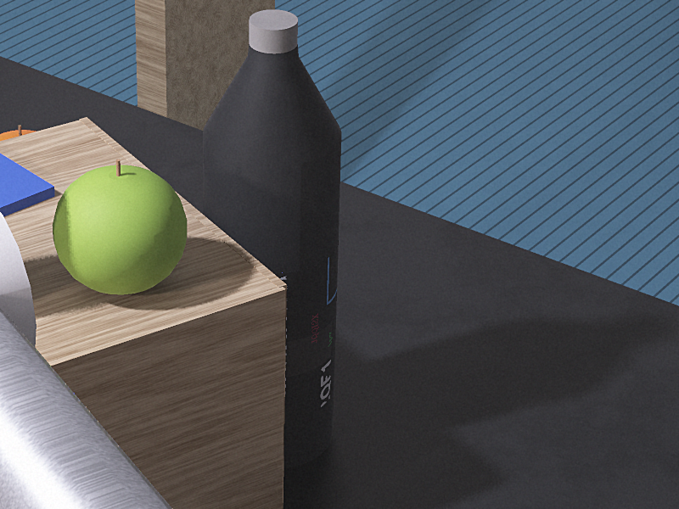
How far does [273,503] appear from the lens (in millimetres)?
1361

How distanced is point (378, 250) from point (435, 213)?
1.734 m

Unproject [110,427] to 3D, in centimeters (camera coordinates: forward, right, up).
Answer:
(125.3, -13.4, -10.2)

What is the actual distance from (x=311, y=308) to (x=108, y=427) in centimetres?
18.5

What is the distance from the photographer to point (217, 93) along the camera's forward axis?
297.8 cm

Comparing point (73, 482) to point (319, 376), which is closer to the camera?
point (73, 482)

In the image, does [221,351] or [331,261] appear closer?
[221,351]

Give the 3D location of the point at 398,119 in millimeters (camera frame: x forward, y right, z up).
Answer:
(3689, 102, 234)

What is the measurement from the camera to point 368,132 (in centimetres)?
364.3

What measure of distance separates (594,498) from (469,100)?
2.383m

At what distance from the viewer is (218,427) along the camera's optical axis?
130.3 cm

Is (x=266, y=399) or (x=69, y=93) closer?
(x=266, y=399)

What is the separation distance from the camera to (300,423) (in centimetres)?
142.0

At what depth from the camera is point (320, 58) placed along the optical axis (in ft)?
12.758

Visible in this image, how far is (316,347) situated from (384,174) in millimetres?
2132

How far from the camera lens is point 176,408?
1275mm

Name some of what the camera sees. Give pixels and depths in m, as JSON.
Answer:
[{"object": "bottle", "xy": [283, 209], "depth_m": 1.330}]

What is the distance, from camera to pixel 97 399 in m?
1.236
